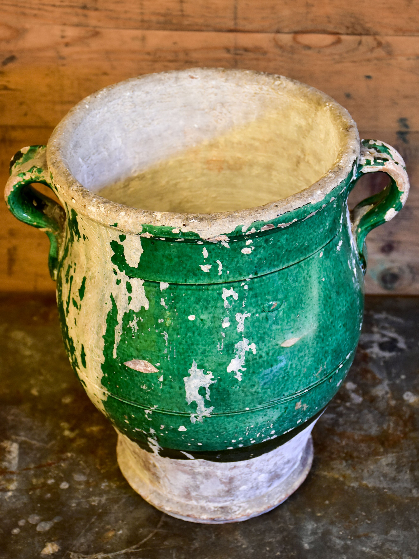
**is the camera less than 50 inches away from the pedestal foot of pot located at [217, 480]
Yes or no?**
yes

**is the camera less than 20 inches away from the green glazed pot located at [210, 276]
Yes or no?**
no

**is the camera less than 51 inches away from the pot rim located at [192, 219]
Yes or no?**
yes

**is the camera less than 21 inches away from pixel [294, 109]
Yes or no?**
no

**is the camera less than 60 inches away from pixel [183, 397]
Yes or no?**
yes

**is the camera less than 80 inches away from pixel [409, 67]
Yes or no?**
yes

